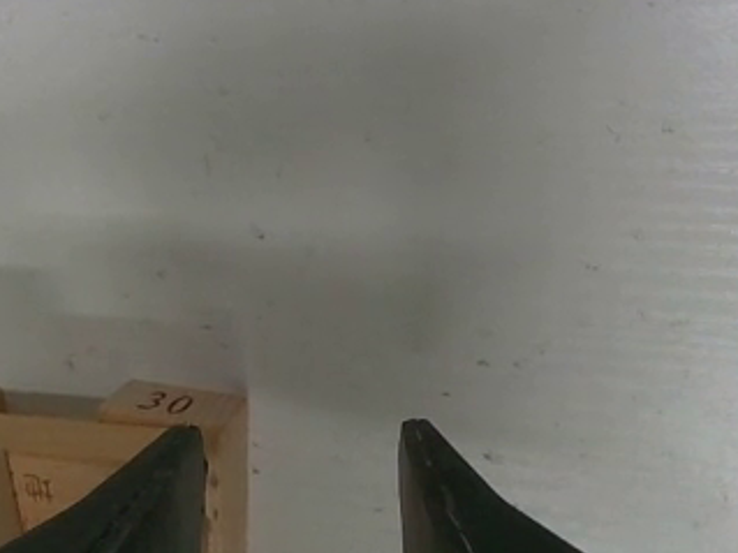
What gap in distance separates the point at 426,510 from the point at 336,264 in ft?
0.211

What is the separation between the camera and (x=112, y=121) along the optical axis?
6.40 inches

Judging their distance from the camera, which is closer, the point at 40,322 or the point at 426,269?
the point at 426,269

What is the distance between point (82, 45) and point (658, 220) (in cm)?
10.2

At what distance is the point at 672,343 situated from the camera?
0.150m

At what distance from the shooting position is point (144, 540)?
9.8 centimetres

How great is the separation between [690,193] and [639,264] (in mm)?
13

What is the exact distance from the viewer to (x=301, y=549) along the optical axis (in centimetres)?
17.8

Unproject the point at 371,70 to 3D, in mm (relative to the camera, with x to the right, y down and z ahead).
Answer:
(0, -33, 149)

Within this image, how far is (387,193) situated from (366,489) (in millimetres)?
56

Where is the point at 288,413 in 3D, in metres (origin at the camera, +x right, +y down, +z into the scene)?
(-0.015, 0.026, 0.170)

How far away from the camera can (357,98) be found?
0.151m

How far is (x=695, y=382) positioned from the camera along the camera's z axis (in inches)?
5.93

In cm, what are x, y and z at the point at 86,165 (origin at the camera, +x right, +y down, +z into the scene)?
(-5.2, -2.0, 16.6)

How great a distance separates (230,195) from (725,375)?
3.48 inches

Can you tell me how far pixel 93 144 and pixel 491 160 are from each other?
71 millimetres

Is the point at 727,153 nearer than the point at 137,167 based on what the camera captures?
Yes

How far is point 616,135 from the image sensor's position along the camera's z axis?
0.470 feet

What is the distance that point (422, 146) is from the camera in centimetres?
15.1

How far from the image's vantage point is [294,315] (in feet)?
0.540
